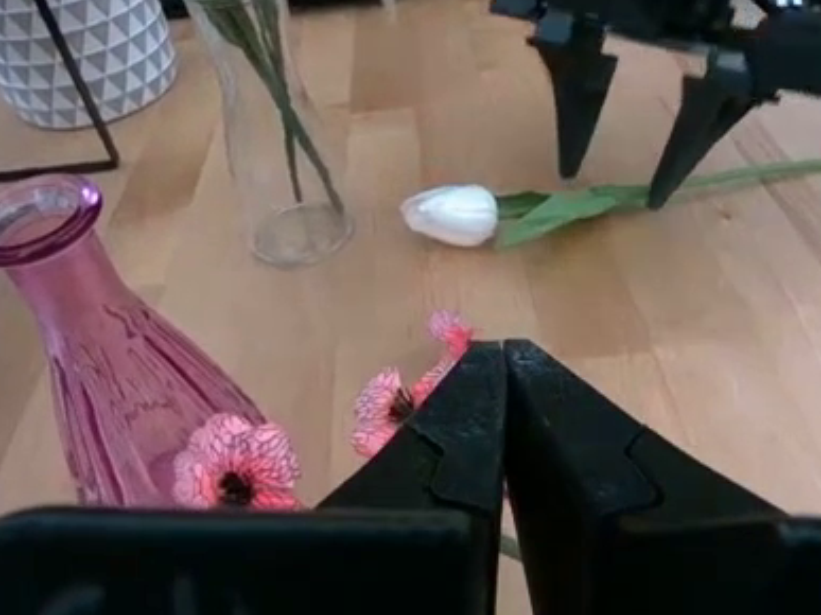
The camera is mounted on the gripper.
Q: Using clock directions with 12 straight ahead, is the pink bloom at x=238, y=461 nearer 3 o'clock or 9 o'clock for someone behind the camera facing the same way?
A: 9 o'clock
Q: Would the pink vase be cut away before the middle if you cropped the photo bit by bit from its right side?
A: no
